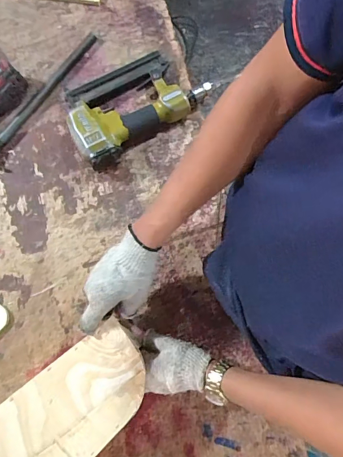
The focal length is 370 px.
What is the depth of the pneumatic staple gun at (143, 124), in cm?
64.0
